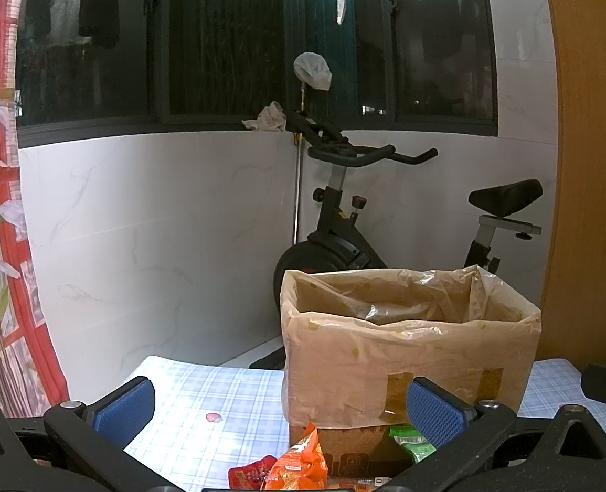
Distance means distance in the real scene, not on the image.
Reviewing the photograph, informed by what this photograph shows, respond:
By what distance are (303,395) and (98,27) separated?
1.448 meters

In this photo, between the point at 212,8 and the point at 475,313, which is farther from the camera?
the point at 212,8

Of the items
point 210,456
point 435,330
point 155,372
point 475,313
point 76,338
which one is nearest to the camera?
point 435,330

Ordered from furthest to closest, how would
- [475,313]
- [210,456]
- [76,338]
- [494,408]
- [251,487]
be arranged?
[76,338], [475,313], [210,456], [251,487], [494,408]

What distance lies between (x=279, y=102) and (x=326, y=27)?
498 mm

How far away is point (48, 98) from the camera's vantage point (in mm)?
1052

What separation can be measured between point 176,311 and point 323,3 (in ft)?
5.564

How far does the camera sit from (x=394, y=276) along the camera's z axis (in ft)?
1.911

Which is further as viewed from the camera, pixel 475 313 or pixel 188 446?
pixel 475 313

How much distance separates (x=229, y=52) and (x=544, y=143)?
1.358m

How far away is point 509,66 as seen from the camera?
1165 mm

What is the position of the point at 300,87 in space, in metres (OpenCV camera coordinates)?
(-0.002, -0.778, 1.816)

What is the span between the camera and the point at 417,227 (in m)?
1.547

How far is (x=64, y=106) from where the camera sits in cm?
110.4

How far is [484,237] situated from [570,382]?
0.580 metres

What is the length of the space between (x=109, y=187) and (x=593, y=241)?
1.337 metres

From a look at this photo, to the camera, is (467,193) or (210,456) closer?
(210,456)

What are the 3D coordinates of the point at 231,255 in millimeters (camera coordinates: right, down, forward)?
(-294, 38, 1599)

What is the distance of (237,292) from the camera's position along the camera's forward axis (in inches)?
64.79

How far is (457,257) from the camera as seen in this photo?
1.450 meters

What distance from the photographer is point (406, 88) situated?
1.566 meters

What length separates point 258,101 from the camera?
1.763m

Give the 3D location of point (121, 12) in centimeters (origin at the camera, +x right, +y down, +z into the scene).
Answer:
(-67.2, -92.6, 119.9)
